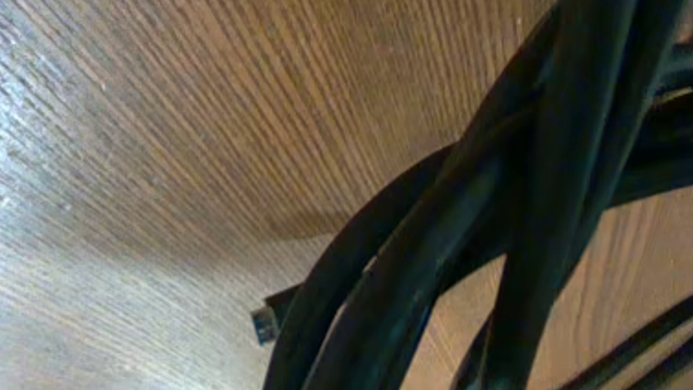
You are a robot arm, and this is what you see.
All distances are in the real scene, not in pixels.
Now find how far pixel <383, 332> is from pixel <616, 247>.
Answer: 23.3 centimetres
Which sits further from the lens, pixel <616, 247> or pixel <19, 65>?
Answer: pixel <616, 247>
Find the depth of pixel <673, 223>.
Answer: 27.1 centimetres
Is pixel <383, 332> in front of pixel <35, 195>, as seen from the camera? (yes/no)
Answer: yes
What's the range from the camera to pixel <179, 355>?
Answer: 22.1 centimetres
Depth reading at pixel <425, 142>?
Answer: 17.2 centimetres
